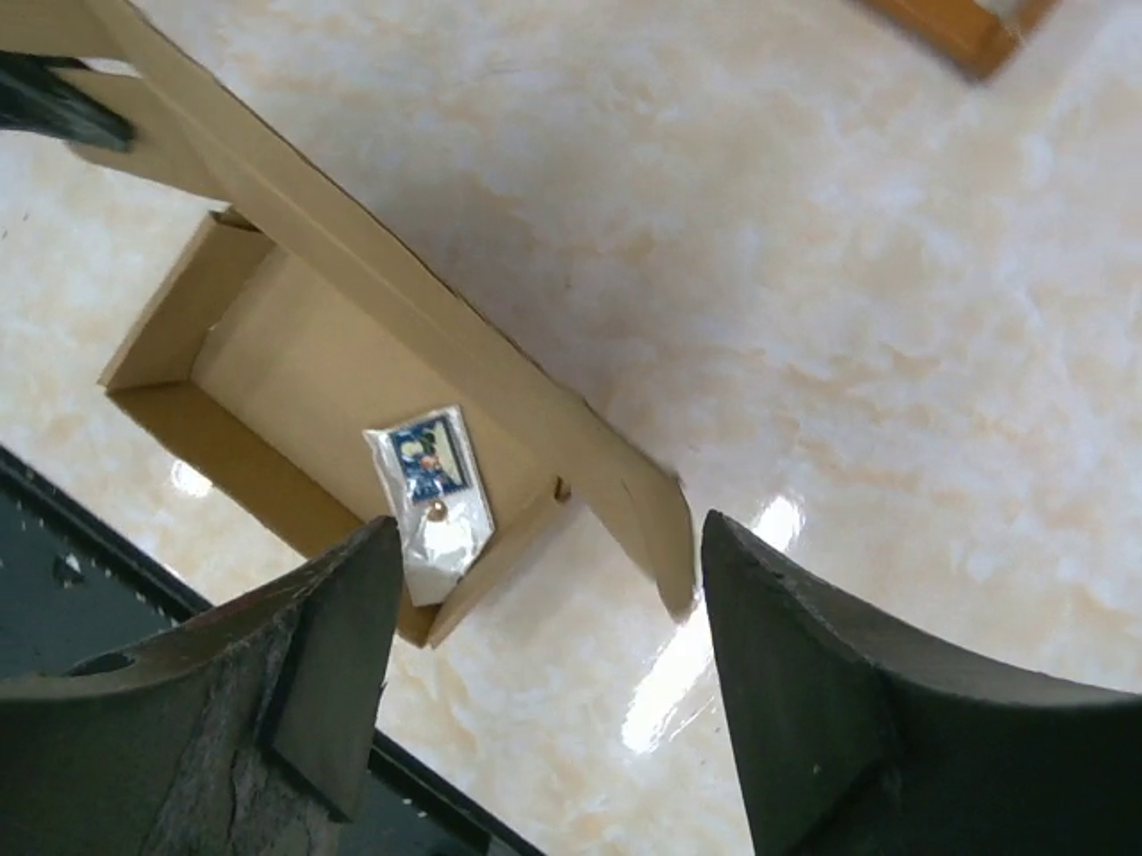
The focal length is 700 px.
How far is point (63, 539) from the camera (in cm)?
37.7
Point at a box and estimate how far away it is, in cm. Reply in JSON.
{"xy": [295, 334], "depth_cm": 33.4}
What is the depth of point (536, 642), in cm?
35.0
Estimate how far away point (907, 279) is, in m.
0.327
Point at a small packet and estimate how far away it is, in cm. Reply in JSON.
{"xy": [422, 455], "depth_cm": 33.5}
